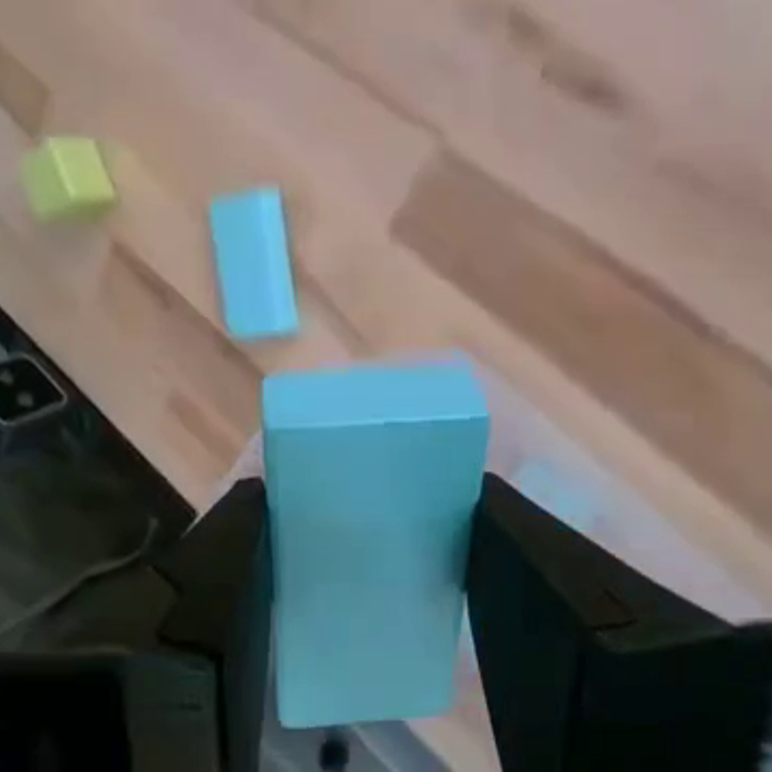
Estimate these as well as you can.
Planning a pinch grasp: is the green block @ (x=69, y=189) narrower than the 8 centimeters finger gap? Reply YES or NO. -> YES
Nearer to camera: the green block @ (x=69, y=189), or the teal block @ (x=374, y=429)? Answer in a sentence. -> I'd say the teal block.
